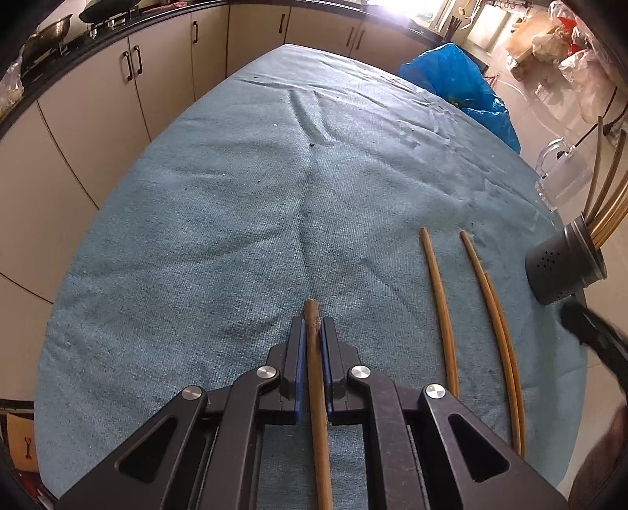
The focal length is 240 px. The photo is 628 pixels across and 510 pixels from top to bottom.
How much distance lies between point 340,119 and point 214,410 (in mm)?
260

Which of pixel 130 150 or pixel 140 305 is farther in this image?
pixel 130 150

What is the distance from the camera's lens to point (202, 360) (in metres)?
0.11

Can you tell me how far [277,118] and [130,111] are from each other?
870 millimetres

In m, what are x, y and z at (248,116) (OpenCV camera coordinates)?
(-0.060, -0.138, 0.193)

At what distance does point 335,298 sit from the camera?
0.14m

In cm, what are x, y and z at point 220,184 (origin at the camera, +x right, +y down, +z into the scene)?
(-6.4, -5.4, 15.4)

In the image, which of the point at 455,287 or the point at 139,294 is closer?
the point at 139,294

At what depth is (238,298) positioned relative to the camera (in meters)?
0.13

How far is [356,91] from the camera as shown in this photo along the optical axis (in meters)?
0.26

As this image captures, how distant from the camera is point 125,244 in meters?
0.12

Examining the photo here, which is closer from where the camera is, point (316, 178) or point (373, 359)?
point (373, 359)

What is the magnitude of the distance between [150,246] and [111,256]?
3.1 centimetres

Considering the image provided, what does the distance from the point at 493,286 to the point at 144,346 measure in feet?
0.87

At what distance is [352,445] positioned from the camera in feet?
0.34

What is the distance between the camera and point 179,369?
0.10 meters

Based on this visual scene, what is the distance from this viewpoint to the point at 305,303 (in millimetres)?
132

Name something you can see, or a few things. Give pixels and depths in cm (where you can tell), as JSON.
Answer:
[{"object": "blue bag", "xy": [459, 86], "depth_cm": 48.1}, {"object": "blue cloth", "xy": [236, 196], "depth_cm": 15.3}, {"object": "brown wooden chopstick", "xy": [316, 388], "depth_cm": 11.2}, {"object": "clear glass mug", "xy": [561, 177]}]
